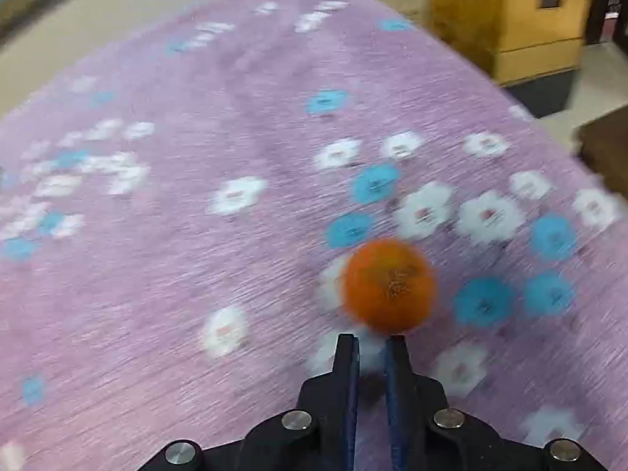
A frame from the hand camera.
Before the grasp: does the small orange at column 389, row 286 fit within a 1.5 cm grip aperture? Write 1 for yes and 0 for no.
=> 0
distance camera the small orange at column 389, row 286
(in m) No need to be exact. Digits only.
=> 0.12
